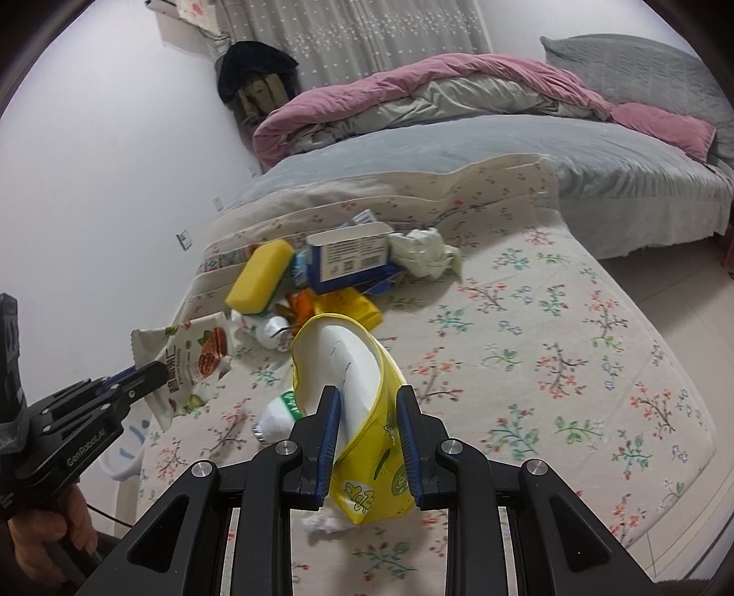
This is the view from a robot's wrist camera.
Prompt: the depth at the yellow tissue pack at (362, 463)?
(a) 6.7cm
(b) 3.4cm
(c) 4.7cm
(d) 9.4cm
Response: (d)

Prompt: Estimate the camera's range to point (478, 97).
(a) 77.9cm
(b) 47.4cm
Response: (a)

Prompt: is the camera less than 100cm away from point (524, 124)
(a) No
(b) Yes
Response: (b)

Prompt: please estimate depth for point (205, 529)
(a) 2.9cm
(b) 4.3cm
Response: (b)

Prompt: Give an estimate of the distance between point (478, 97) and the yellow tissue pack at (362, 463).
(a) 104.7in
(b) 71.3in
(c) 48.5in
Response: (c)

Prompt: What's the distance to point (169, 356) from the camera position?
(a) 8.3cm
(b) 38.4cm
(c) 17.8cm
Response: (c)

